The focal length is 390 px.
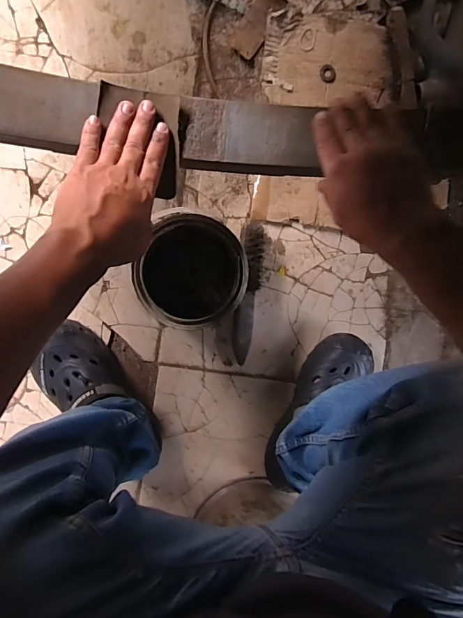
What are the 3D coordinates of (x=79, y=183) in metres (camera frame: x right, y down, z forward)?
(-0.133, -0.110, 0.345)

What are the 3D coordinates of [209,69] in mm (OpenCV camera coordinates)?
(-36, -390, 641)

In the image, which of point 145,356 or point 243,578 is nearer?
point 243,578

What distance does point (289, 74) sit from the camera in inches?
25.53

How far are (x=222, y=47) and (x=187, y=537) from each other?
0.697 m

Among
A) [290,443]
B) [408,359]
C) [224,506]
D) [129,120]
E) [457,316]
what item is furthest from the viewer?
[408,359]

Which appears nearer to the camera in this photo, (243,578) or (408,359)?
(243,578)

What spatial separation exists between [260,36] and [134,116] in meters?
0.392

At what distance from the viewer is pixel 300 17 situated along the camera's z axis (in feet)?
2.090

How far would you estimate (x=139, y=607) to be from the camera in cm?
28.9

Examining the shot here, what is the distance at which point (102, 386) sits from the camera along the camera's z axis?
0.581 m

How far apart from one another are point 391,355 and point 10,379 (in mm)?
631

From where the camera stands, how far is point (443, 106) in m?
0.654

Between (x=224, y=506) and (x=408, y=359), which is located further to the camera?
(x=408, y=359)

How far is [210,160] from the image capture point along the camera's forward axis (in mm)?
413

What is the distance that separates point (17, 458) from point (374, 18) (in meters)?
0.817

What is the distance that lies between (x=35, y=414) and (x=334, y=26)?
80.9cm

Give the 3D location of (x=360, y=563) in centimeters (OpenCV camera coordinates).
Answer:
(12.3, 24.2, 37.4)

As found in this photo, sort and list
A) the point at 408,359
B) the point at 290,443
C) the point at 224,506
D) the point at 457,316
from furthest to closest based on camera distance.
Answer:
1. the point at 408,359
2. the point at 224,506
3. the point at 290,443
4. the point at 457,316

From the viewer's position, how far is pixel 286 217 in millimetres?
674

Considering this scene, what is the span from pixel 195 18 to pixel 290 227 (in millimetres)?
364

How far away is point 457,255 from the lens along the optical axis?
292 millimetres

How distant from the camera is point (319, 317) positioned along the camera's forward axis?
696 millimetres
